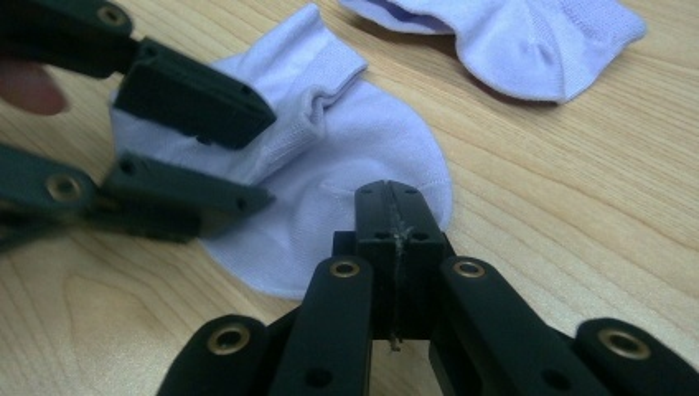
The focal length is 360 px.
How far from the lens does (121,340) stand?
10.0 cm

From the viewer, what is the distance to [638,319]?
0.10m

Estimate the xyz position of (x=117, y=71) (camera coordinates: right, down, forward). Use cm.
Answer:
(-6.3, -3.4, 9.6)

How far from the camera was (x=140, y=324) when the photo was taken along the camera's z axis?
4.03 inches

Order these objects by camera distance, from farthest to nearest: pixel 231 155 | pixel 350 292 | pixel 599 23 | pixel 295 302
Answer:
pixel 599 23 → pixel 231 155 → pixel 295 302 → pixel 350 292

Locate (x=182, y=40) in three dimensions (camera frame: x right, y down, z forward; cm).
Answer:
(-7.6, -7.2, 16.3)

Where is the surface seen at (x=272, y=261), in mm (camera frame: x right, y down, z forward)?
(-21, 18, 100)

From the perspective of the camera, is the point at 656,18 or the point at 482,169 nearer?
the point at 482,169

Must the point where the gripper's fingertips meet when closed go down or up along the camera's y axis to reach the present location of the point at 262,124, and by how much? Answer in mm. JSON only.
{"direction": "up", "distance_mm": 28}

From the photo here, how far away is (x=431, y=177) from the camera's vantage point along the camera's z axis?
0.351 ft

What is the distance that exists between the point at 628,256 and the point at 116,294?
156 mm

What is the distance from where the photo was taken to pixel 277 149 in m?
0.10

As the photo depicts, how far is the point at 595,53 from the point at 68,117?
0.694 feet

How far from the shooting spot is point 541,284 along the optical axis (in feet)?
0.35

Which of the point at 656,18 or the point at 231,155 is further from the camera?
the point at 656,18

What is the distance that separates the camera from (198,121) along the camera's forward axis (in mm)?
108

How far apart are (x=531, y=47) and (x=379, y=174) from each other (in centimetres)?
8.2

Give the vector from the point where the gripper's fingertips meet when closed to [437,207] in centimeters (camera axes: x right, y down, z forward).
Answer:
(1.8, -0.4, -0.5)

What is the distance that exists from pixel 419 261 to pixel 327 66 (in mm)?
90

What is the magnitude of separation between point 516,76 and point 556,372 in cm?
11.7

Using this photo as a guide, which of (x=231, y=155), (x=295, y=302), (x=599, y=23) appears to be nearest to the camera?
(x=295, y=302)

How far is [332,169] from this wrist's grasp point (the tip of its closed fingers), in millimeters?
21

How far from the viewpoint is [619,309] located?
4.01 inches

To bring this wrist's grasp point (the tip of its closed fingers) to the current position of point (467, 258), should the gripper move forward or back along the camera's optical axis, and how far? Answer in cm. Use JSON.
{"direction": "back", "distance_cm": 4.5}

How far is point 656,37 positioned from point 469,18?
92 millimetres

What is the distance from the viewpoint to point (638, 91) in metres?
0.14

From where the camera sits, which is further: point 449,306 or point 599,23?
point 599,23
